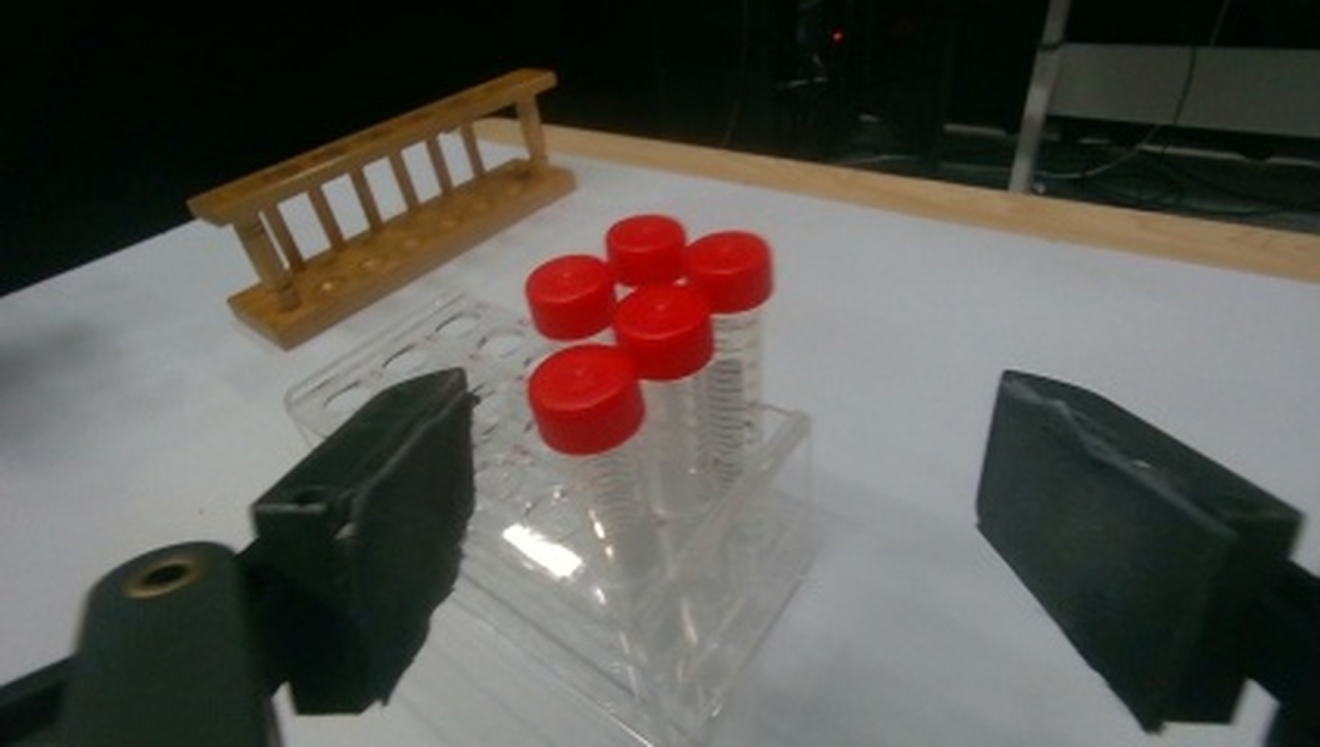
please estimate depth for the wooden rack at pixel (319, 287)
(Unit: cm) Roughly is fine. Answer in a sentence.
The estimated depth of the wooden rack at pixel (319, 287) from the camera is 41 centimetres.
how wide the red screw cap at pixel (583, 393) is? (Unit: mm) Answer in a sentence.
For the red screw cap at pixel (583, 393), the width is 20 millimetres.
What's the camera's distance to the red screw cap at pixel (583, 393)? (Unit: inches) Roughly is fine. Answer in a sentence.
Relative to the camera, the red screw cap at pixel (583, 393) sits at a depth of 5 inches.
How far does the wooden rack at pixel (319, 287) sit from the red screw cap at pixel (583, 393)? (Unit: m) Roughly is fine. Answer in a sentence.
The distance of the red screw cap at pixel (583, 393) from the wooden rack at pixel (319, 287) is about 0.35 metres.
